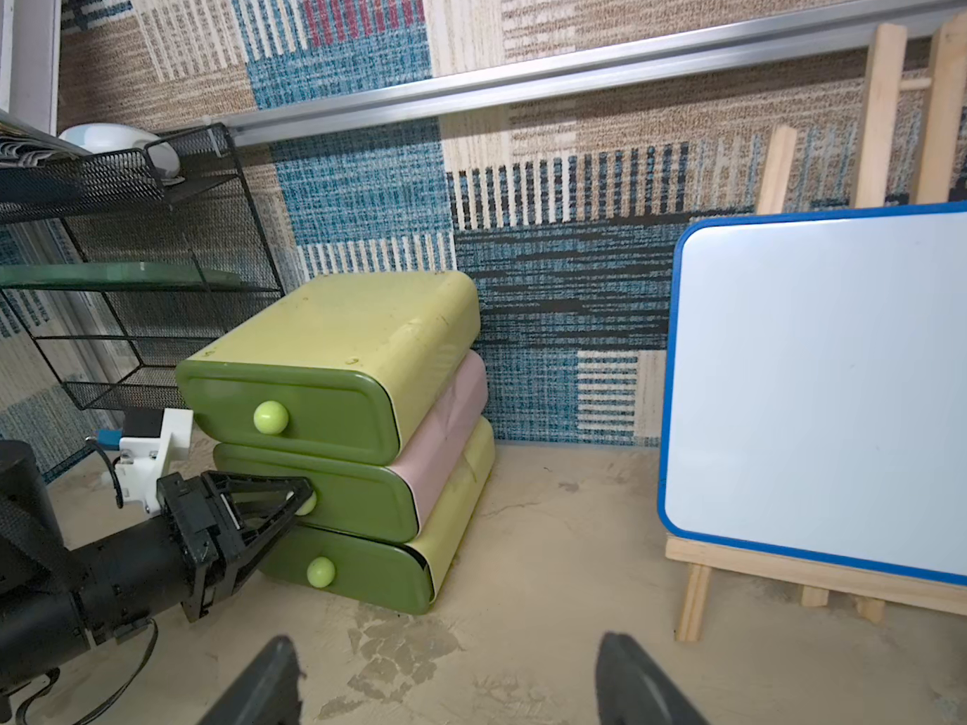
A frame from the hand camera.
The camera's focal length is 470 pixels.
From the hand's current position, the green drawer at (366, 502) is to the left.
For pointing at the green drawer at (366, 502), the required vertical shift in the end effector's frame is down.
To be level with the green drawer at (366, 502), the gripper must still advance 241 millimetres.
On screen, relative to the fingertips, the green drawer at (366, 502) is higher.
